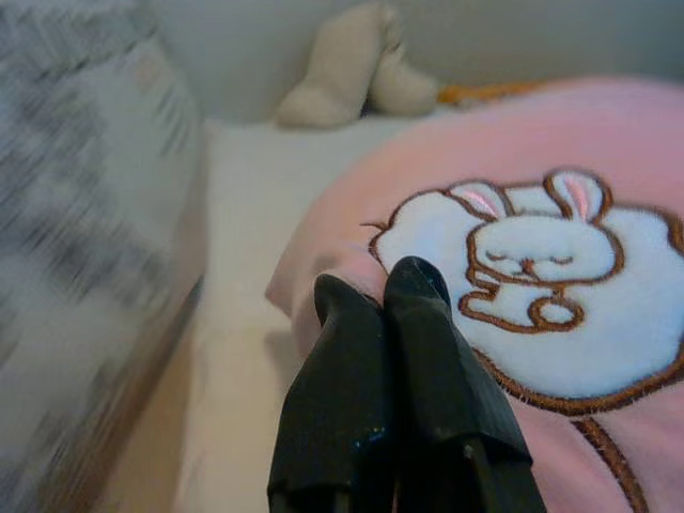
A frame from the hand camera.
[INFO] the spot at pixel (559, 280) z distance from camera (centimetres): 12
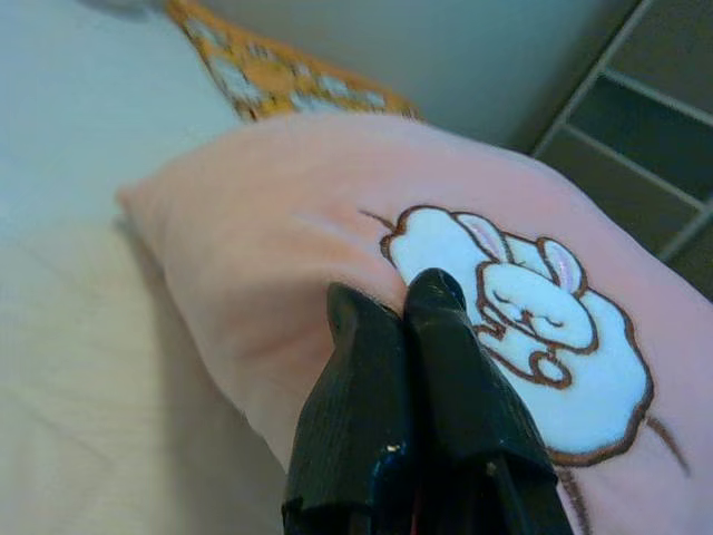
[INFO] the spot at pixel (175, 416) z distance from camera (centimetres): 26
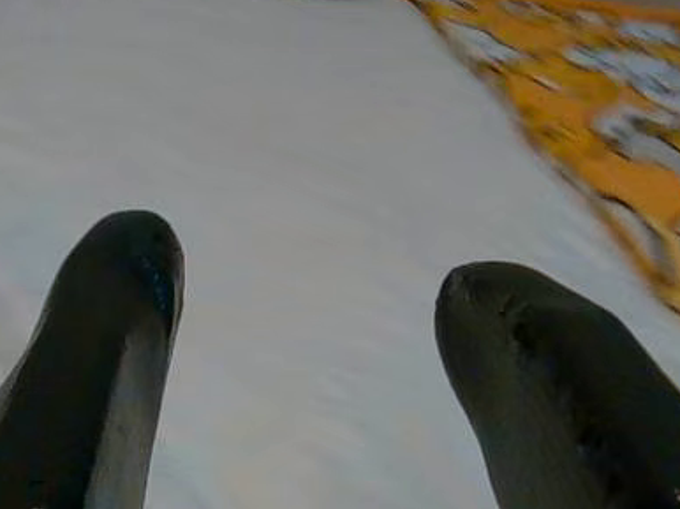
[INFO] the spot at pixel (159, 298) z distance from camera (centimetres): 9
